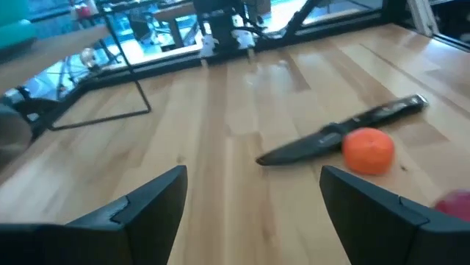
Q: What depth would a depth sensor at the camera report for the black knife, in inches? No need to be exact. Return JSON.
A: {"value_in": 9}
